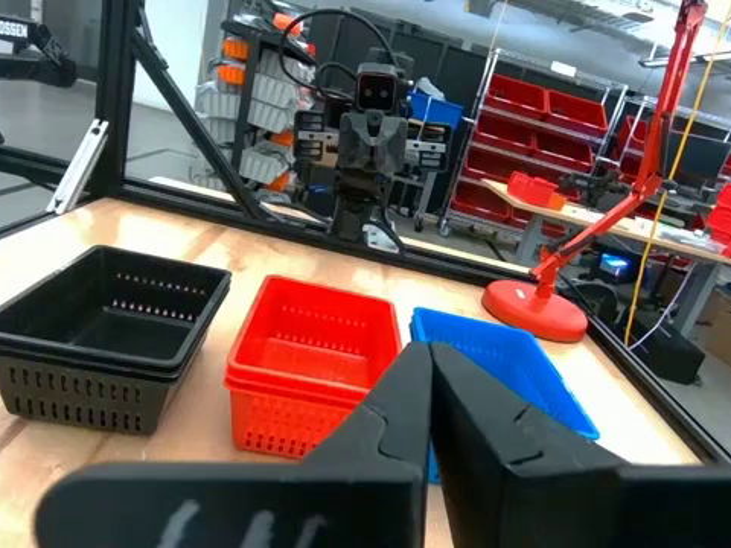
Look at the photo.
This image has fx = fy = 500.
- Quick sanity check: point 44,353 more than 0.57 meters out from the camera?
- no
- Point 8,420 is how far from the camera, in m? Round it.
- 0.30 meters
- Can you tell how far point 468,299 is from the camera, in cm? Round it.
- 70 centimeters
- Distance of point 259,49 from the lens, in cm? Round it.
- 247 centimeters
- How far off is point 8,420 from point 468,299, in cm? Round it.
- 54 centimeters
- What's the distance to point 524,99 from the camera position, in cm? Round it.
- 370 centimeters
